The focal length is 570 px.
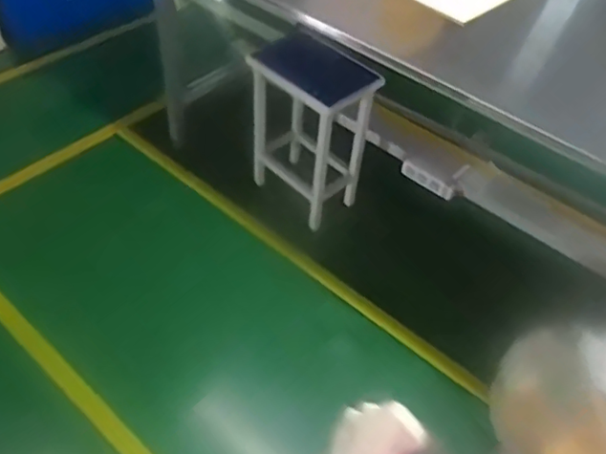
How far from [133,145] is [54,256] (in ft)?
1.611

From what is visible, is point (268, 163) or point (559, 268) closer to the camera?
point (559, 268)

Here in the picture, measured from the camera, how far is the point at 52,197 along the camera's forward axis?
6.687ft

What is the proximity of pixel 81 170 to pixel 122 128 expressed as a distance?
26.3 cm

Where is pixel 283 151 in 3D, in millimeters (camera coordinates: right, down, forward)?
(-71, -273, 2040)

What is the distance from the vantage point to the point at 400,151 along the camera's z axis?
1.795 m

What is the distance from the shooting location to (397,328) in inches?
65.48

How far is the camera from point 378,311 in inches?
66.66

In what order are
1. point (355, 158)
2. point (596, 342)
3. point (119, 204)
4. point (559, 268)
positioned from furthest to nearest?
1. point (119, 204)
2. point (355, 158)
3. point (559, 268)
4. point (596, 342)

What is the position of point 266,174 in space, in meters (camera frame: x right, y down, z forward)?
(-0.131, -0.188, 2.021)

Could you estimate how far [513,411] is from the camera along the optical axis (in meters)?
1.200

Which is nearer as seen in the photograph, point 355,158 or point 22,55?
point 355,158

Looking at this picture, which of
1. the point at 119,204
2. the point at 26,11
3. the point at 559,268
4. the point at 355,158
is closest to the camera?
the point at 559,268

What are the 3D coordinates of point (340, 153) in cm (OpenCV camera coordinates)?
(12.6, -24.7, 189.4)

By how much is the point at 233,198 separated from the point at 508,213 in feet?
3.118

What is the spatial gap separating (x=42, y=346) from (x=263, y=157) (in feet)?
2.813

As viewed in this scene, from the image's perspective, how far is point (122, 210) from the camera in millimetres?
2119

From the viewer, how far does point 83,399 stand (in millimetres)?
1451

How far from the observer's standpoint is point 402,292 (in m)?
2.032

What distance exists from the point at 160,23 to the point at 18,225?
33.59 inches

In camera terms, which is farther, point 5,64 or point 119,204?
point 5,64

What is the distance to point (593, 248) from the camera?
1.537 meters

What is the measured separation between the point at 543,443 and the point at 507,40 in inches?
52.57
